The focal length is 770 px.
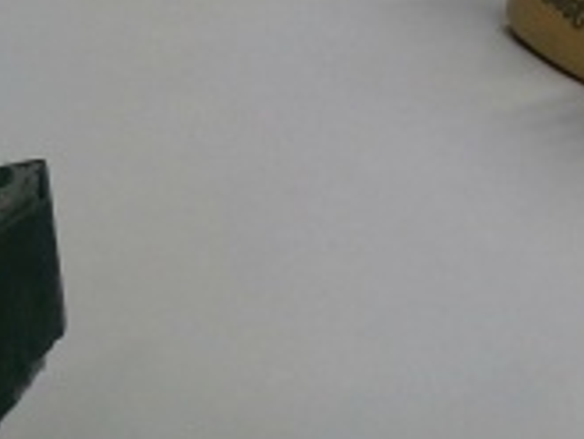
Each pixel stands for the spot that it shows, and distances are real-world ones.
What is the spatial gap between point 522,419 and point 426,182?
0.10 meters

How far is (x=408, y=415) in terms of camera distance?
0.19 meters

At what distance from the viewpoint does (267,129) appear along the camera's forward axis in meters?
0.28

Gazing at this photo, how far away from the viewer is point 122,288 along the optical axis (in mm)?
211

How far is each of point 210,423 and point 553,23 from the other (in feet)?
0.82

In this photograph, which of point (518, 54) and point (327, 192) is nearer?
point (327, 192)

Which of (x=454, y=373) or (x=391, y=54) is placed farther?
(x=391, y=54)

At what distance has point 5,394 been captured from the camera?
0.08m

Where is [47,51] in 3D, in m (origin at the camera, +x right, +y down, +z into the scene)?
(-0.091, -0.064, 0.294)

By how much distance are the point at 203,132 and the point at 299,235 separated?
2.28 inches

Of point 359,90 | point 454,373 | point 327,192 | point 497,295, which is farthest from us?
point 359,90

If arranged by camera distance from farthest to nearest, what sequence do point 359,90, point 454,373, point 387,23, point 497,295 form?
point 387,23
point 359,90
point 497,295
point 454,373

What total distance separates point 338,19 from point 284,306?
0.19 meters

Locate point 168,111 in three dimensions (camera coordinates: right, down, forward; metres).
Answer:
(-0.043, -0.039, 0.275)

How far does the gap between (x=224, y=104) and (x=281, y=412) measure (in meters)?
0.13

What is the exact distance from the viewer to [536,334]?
0.22 m

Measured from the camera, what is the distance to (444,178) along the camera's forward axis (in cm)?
27.3

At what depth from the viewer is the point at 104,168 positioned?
247 millimetres

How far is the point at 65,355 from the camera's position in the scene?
0.631ft

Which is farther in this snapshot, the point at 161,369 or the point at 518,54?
the point at 518,54

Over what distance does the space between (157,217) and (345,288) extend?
0.06 meters

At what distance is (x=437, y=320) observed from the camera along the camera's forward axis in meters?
0.22

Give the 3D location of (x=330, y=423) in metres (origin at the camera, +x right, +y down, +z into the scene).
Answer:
(0.010, 0.048, 0.190)
